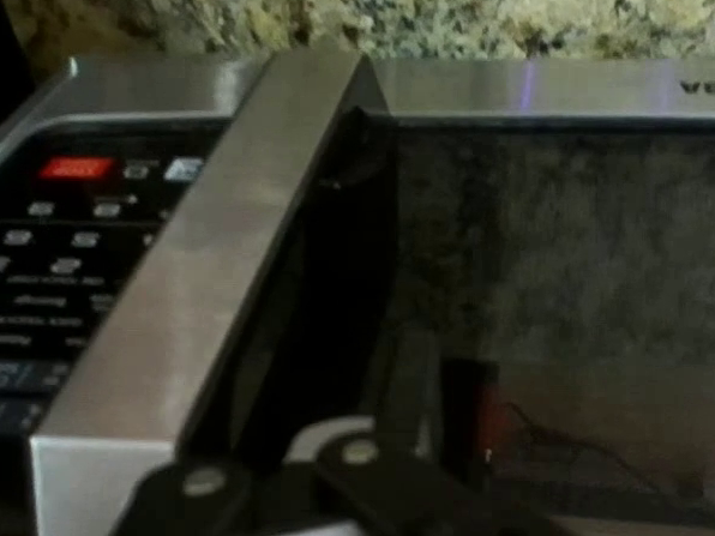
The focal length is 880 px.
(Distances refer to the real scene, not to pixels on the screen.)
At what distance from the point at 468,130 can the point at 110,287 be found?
118 millimetres

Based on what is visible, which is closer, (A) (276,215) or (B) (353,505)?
(B) (353,505)

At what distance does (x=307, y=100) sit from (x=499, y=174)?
0.07m

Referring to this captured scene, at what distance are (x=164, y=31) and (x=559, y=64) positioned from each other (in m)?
0.17

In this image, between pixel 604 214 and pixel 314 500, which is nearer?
pixel 314 500

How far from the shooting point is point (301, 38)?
363mm

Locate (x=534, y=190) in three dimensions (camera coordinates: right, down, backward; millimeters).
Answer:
(53, -24, -261)

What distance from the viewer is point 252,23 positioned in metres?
0.36

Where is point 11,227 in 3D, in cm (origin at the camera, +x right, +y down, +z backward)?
(-9.6, -1.1, -27.3)

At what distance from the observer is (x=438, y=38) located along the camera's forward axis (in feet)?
1.14

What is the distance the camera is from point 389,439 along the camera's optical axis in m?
0.12

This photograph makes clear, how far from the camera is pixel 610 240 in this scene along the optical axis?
242 mm

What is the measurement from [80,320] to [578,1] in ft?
0.69

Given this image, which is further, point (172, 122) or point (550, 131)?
point (172, 122)

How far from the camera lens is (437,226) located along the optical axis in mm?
258

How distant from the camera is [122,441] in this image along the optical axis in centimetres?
14.9

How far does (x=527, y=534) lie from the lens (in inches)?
3.53
